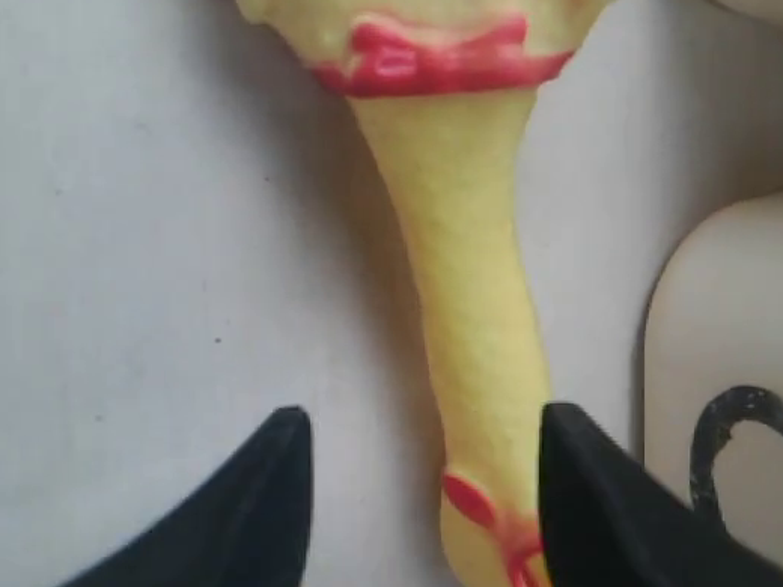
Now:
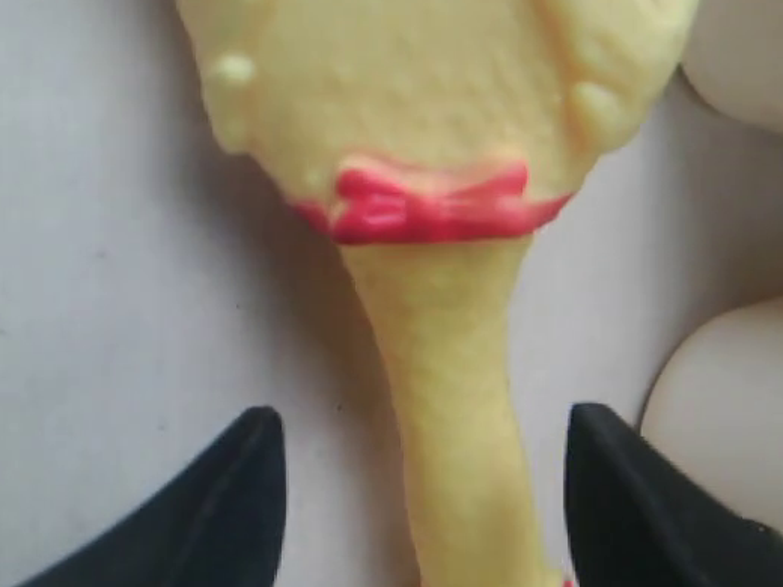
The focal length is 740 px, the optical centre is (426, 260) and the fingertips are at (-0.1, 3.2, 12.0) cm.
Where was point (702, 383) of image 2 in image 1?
[707, 274]
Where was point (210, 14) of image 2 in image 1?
out of view
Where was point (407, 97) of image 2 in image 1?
out of view
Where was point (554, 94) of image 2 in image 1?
out of view
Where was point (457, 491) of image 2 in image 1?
[468, 337]
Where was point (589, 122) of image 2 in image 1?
out of view
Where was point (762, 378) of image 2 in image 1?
[761, 261]
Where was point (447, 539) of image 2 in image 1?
[462, 381]
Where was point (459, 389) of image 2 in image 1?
[468, 240]
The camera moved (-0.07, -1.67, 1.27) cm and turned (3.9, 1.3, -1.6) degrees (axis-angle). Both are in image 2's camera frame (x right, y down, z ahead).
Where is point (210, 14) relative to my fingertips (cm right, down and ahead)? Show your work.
In image 1: out of view, so can't triangulate
Depth by eye ≈ 10.6 cm
Right of the camera = (x − centre x) × depth ÷ focal length = (210 − 426) × 10.6 ÷ 740 = -3.1 cm
Down from the camera = (y − centre y) × depth ÷ focal length = (14 − 260) × 10.6 ÷ 740 = -3.5 cm
Offset = (right, down, depth) − fingertips = (-3.1, -3.5, 10.6) − (-0.1, 3.2, 12.0) = (-3.0, -6.7, -1.4) cm
Between the fingers? no
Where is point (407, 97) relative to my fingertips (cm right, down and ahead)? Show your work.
In image 1: out of view, so can't triangulate
Depth by eye ≈ 10.8 cm
Right of the camera = (x − centre x) × depth ÷ focal length = (407 − 426) × 10.8 ÷ 740 = -0.3 cm
Down from the camera = (y − centre y) × depth ÷ focal length = (97 − 260) × 10.8 ÷ 740 = -2.4 cm
Offset = (right, down, depth) − fingertips = (-0.3, -2.4, 10.8) − (-0.1, 3.2, 12.0) = (-0.2, -5.6, -1.2) cm
Between the fingers? no
